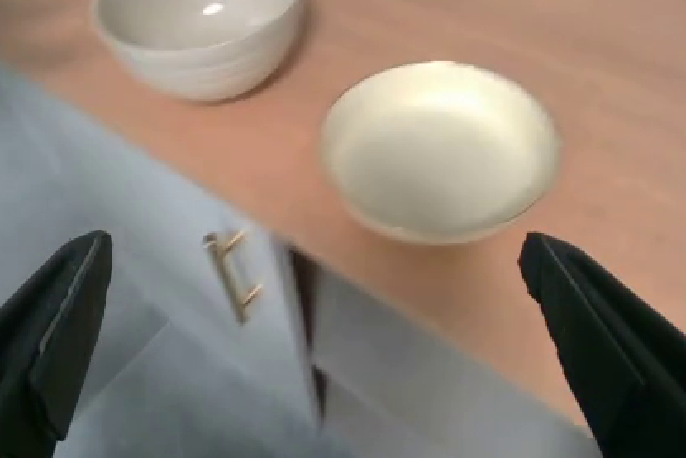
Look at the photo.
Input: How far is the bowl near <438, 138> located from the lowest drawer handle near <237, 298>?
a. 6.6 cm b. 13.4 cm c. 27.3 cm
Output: c
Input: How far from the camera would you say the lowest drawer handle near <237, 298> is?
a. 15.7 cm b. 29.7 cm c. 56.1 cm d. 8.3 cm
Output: c
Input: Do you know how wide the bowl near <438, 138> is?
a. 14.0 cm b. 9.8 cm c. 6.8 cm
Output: a
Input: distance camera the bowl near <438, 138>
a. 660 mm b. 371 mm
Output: b
